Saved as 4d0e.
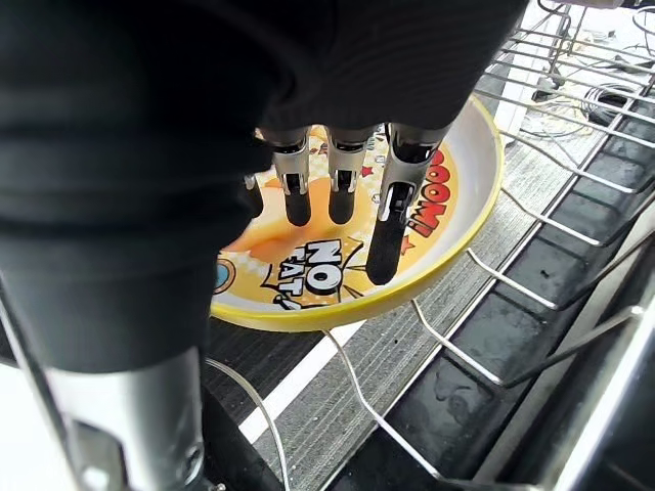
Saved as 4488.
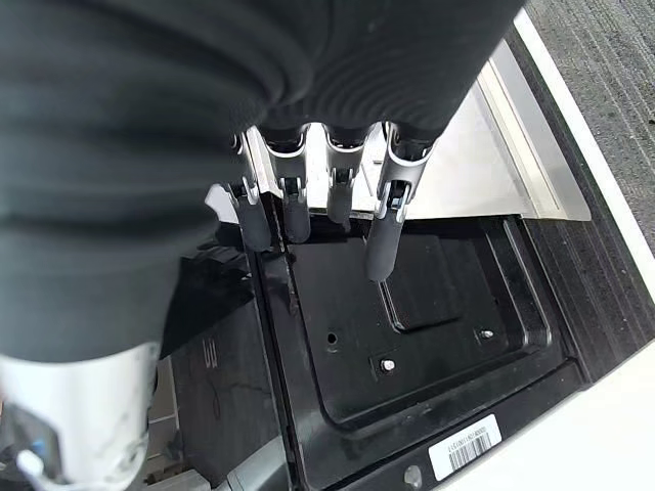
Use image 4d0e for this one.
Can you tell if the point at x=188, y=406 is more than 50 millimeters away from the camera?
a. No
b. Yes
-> b
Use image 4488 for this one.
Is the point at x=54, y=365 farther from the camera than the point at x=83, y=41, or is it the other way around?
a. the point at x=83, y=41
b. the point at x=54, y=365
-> b
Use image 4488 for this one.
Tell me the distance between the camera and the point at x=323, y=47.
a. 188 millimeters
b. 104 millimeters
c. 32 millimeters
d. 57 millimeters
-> d
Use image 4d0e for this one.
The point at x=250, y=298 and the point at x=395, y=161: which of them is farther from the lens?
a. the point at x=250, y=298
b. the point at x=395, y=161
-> a
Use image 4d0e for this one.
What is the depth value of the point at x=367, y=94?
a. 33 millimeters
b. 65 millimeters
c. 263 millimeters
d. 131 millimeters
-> b
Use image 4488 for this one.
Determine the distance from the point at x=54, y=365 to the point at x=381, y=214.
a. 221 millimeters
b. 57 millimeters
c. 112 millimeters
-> c
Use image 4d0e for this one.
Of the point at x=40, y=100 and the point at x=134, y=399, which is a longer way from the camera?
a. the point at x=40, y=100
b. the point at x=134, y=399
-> b
